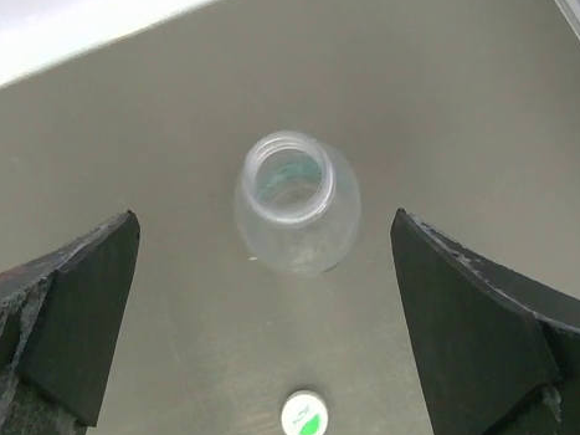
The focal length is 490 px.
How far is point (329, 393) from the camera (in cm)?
35.4
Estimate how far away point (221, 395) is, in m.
0.360
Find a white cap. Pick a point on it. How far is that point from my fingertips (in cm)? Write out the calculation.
Where the fingertips would meet: at (264, 223), depth ≈ 14.9 cm
White cap: at (306, 416), depth ≈ 34.4 cm
Ahead = object depth - fingertip depth = 34.4 - 14.9 = 19.5 cm
Right of the fingertips ≈ 2.5 cm
Down from the fingertips ≈ 16.5 cm
Total distance = sqrt(ahead^2 + right^2 + down^2) = sqrt(19.5^2 + 2.5^2 + 16.5^2) = 25.7 cm
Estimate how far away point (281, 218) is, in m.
0.173
